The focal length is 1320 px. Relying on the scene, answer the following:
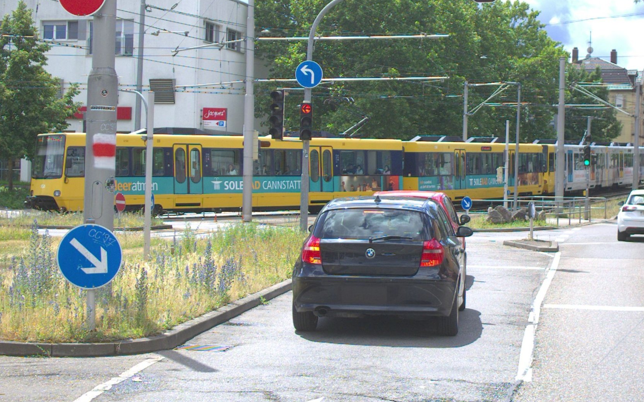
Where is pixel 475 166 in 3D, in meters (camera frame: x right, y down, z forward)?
(7.94, -1.78, 68.33)

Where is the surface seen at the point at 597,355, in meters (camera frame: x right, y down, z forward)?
(2.59, 1.45, 12.40)

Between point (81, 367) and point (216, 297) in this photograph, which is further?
point (216, 297)

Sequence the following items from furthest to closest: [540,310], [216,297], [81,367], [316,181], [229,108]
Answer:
[229,108] > [316,181] > [540,310] > [216,297] > [81,367]

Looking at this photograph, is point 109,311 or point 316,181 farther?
point 316,181

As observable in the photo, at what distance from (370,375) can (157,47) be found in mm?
70422

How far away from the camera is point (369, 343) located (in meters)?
13.1

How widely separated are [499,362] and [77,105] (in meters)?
62.6

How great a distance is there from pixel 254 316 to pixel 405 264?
9.92 ft

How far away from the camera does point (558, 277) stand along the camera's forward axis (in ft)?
74.9

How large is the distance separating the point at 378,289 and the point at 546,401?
3540 mm

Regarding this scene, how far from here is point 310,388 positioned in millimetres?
10063

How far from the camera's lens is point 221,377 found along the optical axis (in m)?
10.6

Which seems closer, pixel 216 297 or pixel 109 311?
pixel 109 311

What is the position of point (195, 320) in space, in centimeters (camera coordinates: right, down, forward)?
(-131, 122, 1362)

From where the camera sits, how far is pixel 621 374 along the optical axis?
11090mm

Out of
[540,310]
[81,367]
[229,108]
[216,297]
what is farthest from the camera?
[229,108]

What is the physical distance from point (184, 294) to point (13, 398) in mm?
6385

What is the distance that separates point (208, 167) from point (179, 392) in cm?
4505

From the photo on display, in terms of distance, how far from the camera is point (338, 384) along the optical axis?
1032cm

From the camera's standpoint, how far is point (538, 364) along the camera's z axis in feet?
38.2

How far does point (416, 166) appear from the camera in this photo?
207 ft

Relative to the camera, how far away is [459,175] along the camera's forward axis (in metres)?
66.3
